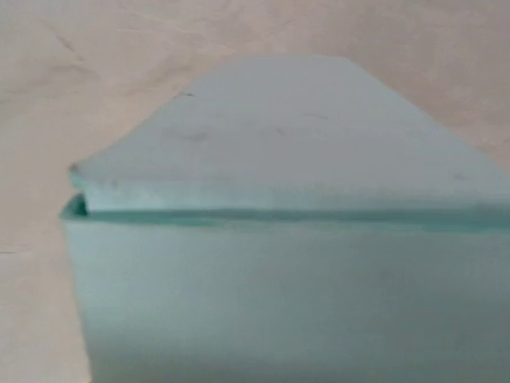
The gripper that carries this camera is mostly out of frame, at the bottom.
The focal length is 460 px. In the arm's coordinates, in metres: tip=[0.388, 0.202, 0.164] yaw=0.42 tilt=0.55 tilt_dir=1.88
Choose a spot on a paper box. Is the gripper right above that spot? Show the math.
Paper box: at (305, 307)
Where the gripper would land: (294, 376)
Error right in the image ≈ -0.002 m
Error up in the image ≈ 0.021 m
Image right, in the arm's axes = (cos(yaw), sin(yaw)) = (cos(0.42), sin(0.42)) = (0.913, 0.408)
Image up, in the arm's axes = (-sin(yaw), cos(yaw)) = (-0.408, 0.913)
Move = error right · image right + error up · image up = -0.002 · (0.913, 0.408) + 0.021 · (-0.408, 0.913) = (-0.010, 0.018) m
Goal = tip + move = (0.388, 0.202) + (-0.010, 0.018) = (0.378, 0.220) m
Distance to move = √((-0.010)² + 0.018²) = 0.021 m
Lined up (within 0.02 m)? 0.021 ≥ 0.02, so no
